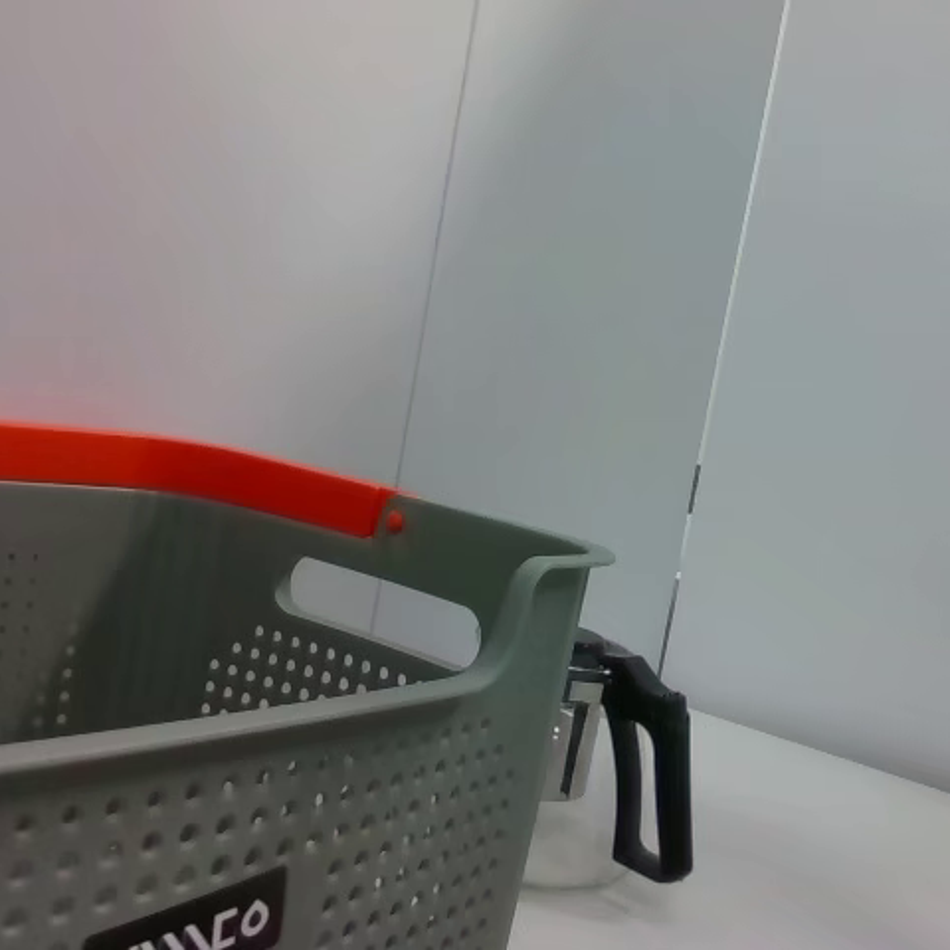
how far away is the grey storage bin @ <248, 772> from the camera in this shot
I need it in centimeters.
Around 29.4 cm.
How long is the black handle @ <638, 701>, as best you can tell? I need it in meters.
It's 0.108 m long.
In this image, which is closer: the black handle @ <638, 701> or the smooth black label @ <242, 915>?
The smooth black label.
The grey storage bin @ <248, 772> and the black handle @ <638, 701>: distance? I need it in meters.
Somewhere around 0.321 m.
